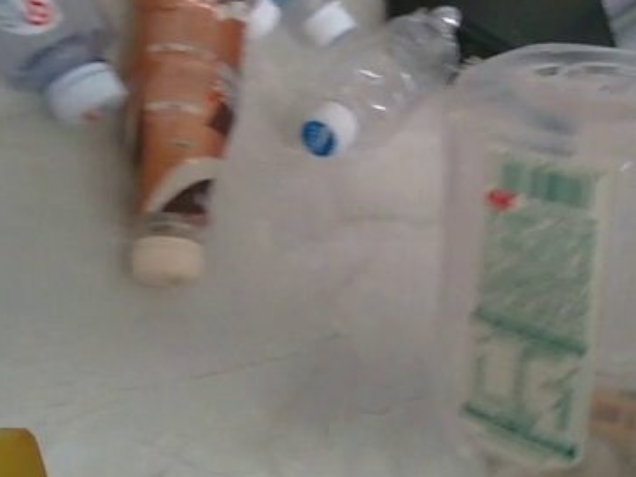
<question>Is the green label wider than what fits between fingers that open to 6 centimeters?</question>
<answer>no</answer>
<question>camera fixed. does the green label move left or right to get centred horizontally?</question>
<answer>left</answer>
